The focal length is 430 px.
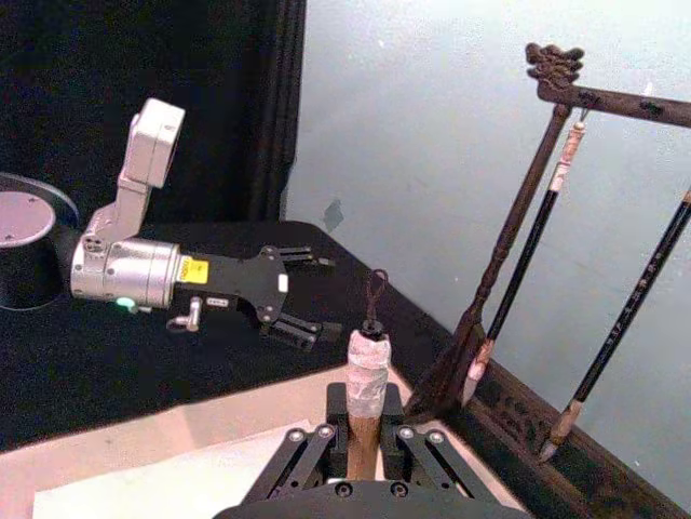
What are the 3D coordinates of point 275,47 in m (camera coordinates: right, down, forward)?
(-0.140, -0.442, 0.879)

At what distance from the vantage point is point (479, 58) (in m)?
0.55

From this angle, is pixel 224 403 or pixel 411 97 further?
pixel 411 97

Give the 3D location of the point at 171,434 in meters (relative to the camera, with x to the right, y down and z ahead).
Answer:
(-0.153, 0.155, 0.376)

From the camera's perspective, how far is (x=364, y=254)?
0.80 meters

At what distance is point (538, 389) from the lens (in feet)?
1.72

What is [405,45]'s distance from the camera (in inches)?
25.90

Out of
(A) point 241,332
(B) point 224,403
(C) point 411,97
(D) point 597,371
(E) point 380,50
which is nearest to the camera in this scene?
(D) point 597,371

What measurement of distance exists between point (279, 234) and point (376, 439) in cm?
72.5

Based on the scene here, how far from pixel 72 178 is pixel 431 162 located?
687 mm

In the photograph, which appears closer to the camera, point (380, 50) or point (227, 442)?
point (227, 442)

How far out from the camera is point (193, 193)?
95.6 centimetres

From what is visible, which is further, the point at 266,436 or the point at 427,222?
the point at 427,222

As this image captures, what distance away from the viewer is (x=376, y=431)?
5.66 inches

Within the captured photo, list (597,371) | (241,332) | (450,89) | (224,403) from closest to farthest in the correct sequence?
(597,371)
(224,403)
(241,332)
(450,89)

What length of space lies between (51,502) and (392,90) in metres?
0.66

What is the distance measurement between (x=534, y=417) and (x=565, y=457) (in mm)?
37

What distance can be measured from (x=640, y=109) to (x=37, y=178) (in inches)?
36.71

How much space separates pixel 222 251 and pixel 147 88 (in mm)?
371

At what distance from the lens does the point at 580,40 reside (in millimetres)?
448

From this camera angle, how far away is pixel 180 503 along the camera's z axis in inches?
12.30

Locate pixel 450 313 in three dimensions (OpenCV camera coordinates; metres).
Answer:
(0.161, 0.079, 0.635)

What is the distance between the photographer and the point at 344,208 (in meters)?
0.84
